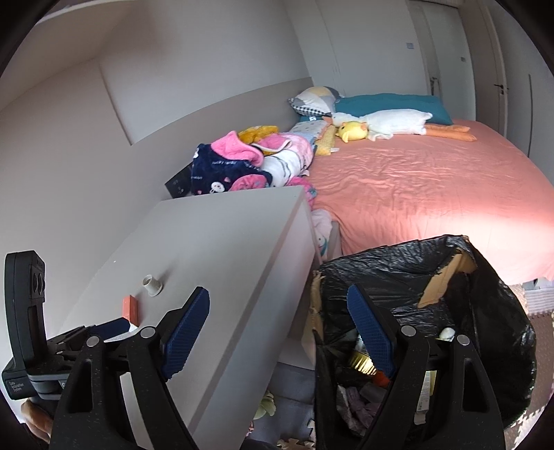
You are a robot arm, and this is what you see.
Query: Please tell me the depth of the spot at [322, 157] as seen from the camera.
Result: Approx. 46.7 in.
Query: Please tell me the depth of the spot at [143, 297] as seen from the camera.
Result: Approx. 12.1 in.
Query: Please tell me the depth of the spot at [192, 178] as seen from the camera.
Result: Approx. 27.8 in.
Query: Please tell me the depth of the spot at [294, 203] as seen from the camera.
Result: Approx. 15.2 in.
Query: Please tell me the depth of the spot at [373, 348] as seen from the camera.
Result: Approx. 3.1 in.
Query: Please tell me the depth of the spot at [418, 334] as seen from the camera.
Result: Approx. 2.7 in.
